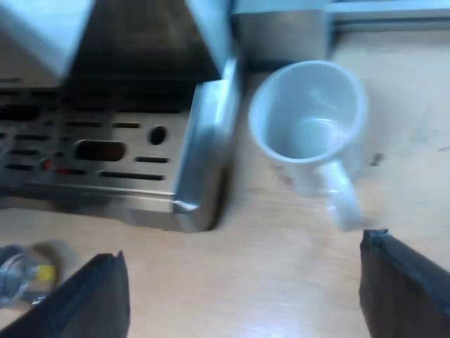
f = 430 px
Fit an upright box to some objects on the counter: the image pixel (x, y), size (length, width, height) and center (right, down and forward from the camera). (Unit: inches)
- white mug: [309, 118]; [4.5, 3.2, 3.7]; [2.8, -0.4, 13.7] in

